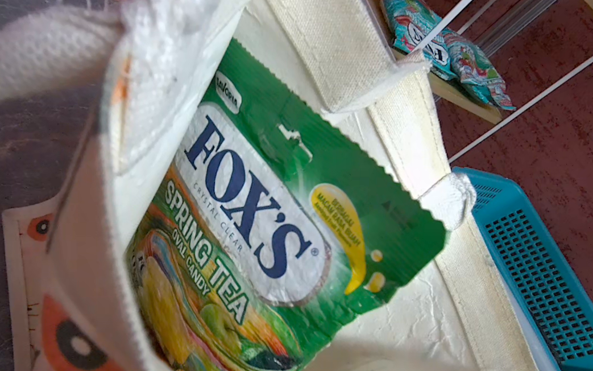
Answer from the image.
farther of the surface at [330, 325] and the surface at [340, 38]: The surface at [340, 38].
true distance the surface at [330, 325] to the surface at [340, 38]: 10.8 centimeters.
point-to-point distance the surface at [505, 235]–the surface at [305, 200]: 80.1 centimeters.
estimated depth of the surface at [298, 341]: 12.7 centimeters.
est. distance the surface at [298, 341] to the surface at [200, 302]: 4.2 centimeters.
viewer distance to the surface at [315, 201]: 12.8 centimeters.
